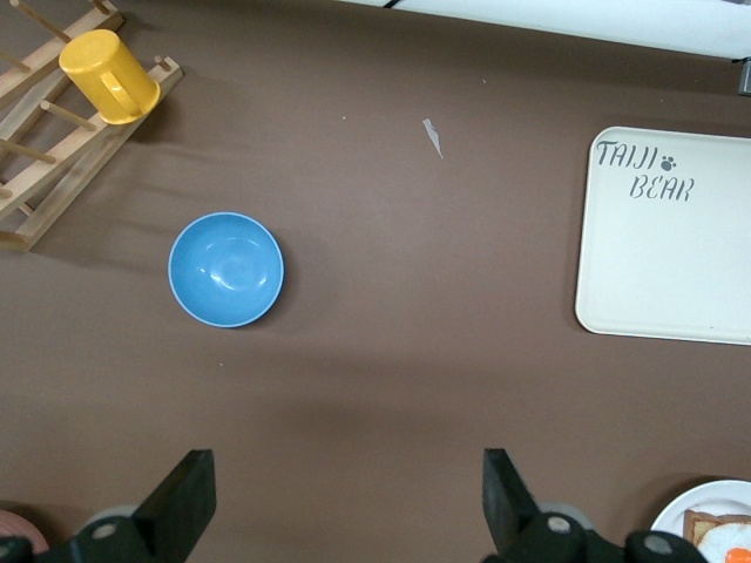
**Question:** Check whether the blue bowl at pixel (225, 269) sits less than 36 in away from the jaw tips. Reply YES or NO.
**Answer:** YES

